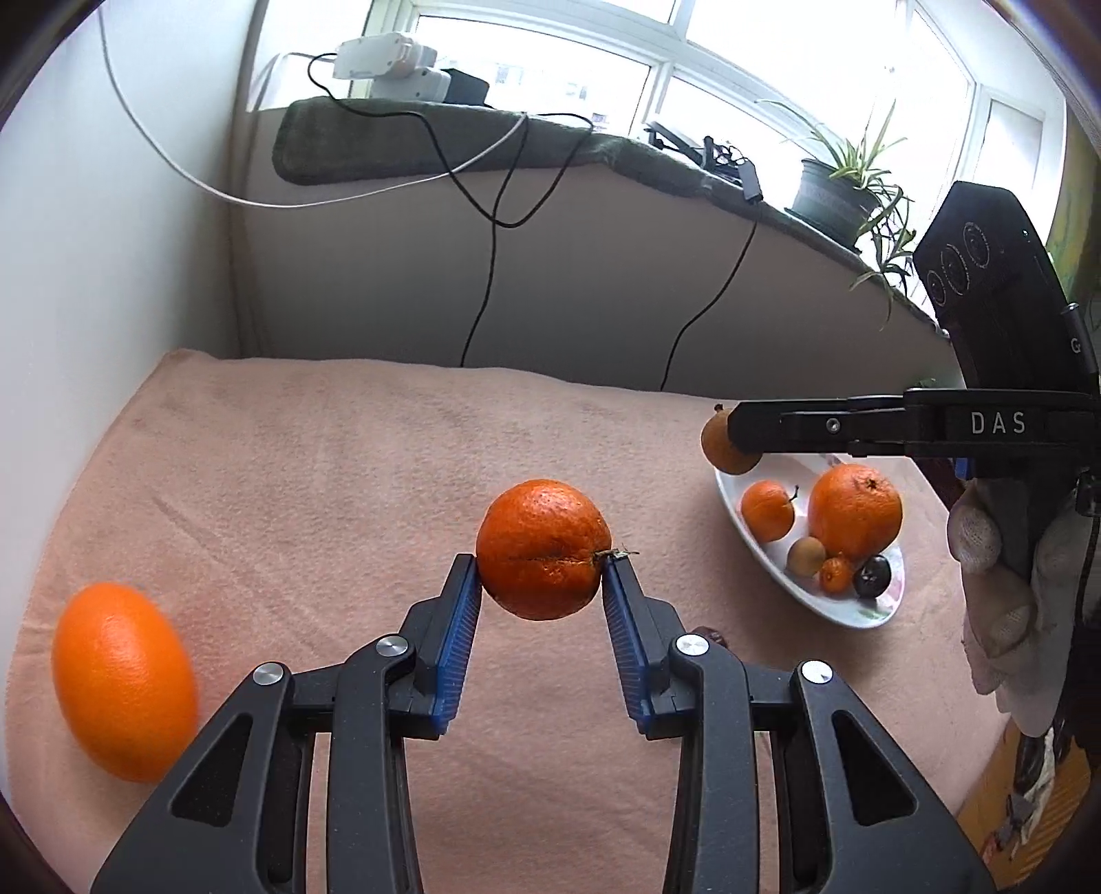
Against the mandarin located at (543, 548), is the potted plant located at (843, 185) nearer to or farther from the camera? Pick closer or farther.
(A) closer (B) farther
B
Is the mandarin located at (543, 548) less broad than 8 cm?
(A) No (B) Yes
B
quick one: does the mandarin located at (543, 548) move right or left to get to the potted plant located at (843, 185)?
(A) left (B) right
B
Using the potted plant located at (843, 185) as the origin, is the mandarin located at (543, 548) up or down along the image's vertical axis?
(A) down (B) up
A
